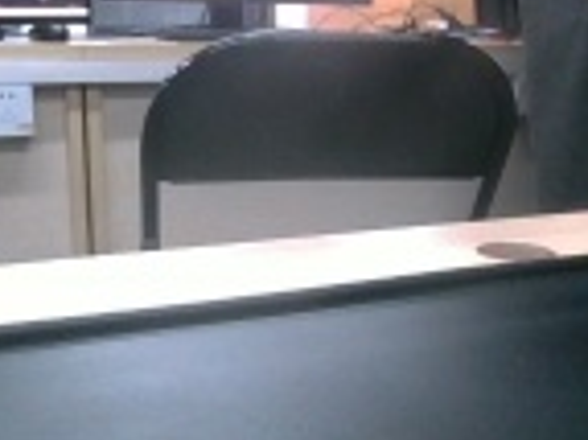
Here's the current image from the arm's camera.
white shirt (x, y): not found
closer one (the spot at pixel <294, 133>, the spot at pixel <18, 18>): the spot at pixel <294, 133>
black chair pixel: <322, 129>
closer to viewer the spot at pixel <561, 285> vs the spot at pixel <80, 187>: the spot at pixel <561, 285>
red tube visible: nope
